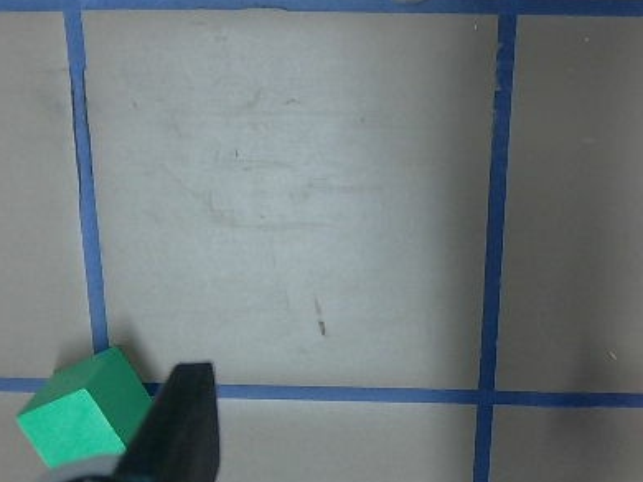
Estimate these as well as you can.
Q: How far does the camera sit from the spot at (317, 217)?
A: 45.5 centimetres
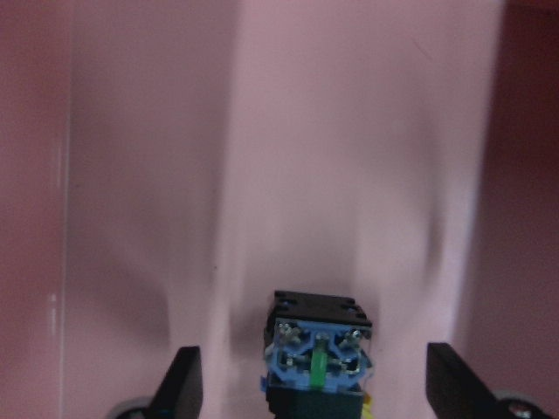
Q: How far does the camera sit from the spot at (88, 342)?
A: 16.1 centimetres
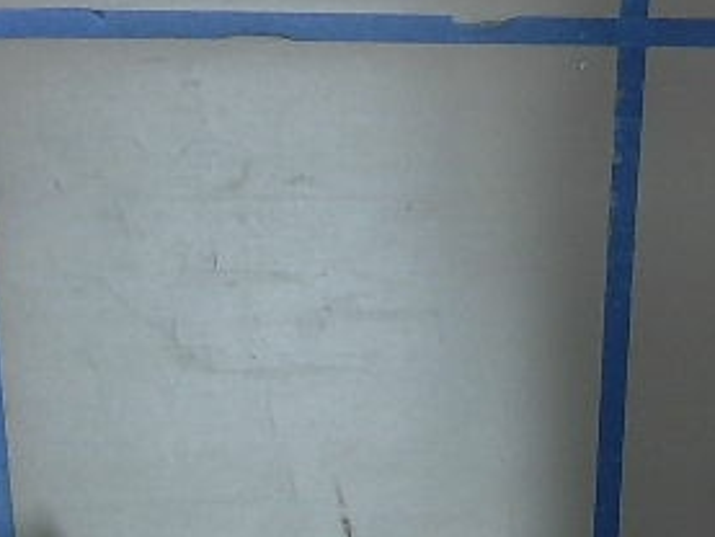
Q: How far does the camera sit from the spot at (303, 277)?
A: 45.4 centimetres
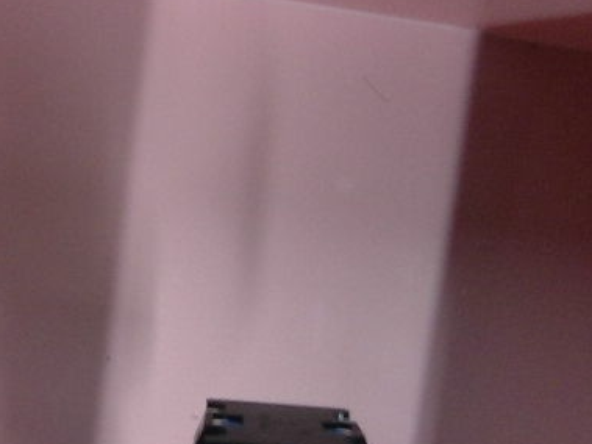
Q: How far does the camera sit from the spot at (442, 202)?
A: 23.0 centimetres
